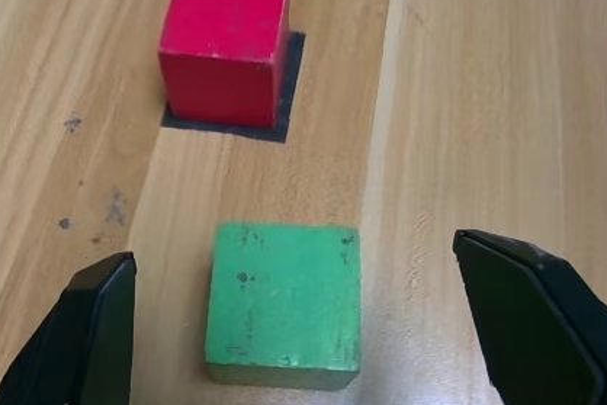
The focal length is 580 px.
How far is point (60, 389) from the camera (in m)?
0.079
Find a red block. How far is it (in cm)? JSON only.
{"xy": [224, 32], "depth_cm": 19.5}
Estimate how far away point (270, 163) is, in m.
0.219
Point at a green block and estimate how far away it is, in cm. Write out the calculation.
Location: (286, 286)
Endpoints: (209, 303), (358, 309)
Size in pixels = sqrt((358 - 209)^2 + (309 - 303)^2) = 149 px
Physical size: about 4.2 cm
Depth = focal length * physical size / size in pixels = 580 * 4.2 / 149 = 16.3 cm
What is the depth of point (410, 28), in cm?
23.9
